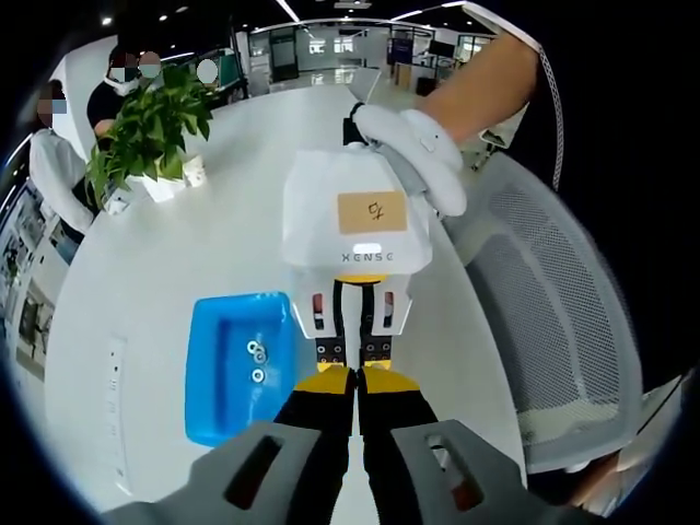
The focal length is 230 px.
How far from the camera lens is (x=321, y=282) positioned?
153 millimetres

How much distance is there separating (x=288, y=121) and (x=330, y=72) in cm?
503.4

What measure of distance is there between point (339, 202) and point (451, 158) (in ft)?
0.159

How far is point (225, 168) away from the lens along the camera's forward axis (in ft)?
1.668

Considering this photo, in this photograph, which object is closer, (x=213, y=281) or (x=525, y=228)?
(x=525, y=228)

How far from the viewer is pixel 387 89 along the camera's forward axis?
3.824m

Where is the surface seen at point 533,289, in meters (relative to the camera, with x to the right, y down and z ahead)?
(0.236, 0.034, 0.240)

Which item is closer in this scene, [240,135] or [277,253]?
[277,253]

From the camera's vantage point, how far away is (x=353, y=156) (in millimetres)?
89

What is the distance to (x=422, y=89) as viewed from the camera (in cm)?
356.1

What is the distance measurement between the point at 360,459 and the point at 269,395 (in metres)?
0.121

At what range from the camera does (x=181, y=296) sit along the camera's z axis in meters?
0.284

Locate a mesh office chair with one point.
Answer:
(580,306)

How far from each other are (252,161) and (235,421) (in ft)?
1.882

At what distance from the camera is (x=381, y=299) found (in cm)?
15.9

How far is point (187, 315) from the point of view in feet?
0.874

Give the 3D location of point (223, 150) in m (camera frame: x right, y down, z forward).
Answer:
(-0.422, -0.364, 0.590)

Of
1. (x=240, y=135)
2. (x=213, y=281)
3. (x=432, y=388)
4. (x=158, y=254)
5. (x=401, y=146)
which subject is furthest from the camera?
(x=240, y=135)
